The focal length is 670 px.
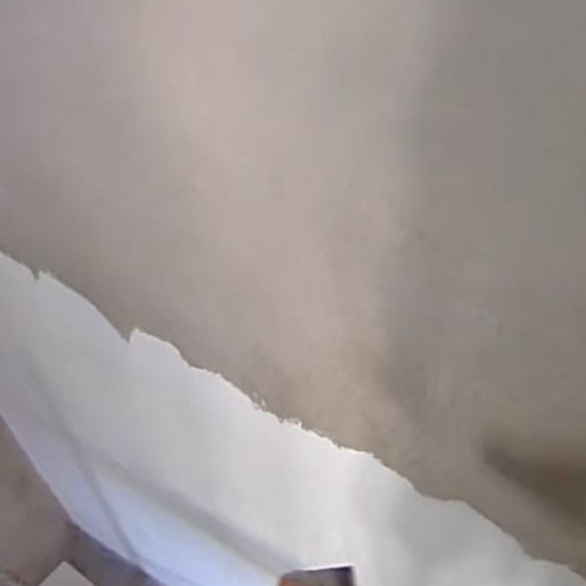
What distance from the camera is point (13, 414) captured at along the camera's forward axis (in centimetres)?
219.8

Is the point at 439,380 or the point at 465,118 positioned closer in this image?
the point at 465,118

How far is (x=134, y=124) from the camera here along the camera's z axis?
0.77 metres

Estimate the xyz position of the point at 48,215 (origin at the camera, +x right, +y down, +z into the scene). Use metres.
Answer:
(-0.372, -0.116, 1.083)

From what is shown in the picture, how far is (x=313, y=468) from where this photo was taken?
1144 mm

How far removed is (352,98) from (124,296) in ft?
2.16

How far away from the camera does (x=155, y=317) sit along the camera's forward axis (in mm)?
1088

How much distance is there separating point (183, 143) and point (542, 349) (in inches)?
16.69

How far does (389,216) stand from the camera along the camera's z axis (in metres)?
0.61

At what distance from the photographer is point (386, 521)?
112.2 centimetres

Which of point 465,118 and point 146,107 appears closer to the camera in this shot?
point 465,118

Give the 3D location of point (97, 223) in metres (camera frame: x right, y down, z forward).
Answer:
(-0.278, -0.097, 1.005)

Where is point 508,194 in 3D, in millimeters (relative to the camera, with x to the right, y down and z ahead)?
(167, -75, 515)

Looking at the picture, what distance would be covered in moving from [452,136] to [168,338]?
2.261ft

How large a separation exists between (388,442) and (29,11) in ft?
2.16

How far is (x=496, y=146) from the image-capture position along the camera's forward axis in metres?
0.50

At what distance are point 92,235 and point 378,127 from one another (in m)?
0.61

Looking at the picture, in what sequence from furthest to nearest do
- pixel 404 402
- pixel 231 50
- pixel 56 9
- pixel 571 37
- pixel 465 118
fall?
pixel 404 402
pixel 56 9
pixel 231 50
pixel 465 118
pixel 571 37

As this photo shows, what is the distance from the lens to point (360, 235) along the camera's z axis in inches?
25.81

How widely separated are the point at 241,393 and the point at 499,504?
43.0 cm

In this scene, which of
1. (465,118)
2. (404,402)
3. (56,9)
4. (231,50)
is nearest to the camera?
(465,118)

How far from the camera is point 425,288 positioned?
25.59 inches

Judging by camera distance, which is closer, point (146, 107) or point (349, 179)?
point (349, 179)
